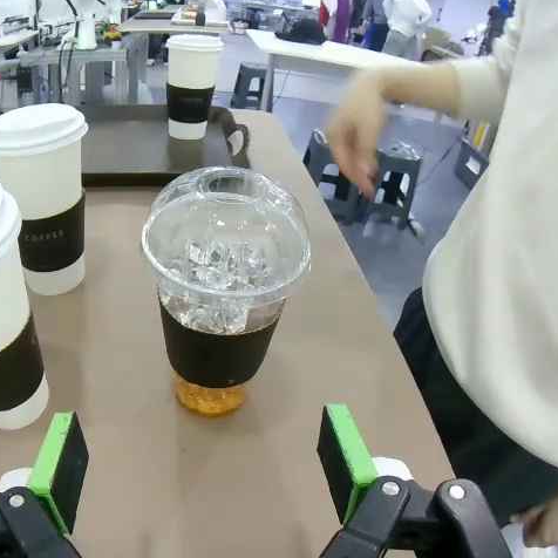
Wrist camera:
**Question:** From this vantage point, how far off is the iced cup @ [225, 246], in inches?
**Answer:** 8.0 in

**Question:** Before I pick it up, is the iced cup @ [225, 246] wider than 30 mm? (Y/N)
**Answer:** Y

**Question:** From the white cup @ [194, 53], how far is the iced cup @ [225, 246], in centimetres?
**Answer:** 48.8 cm

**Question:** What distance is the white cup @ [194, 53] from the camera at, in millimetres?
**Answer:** 558 mm

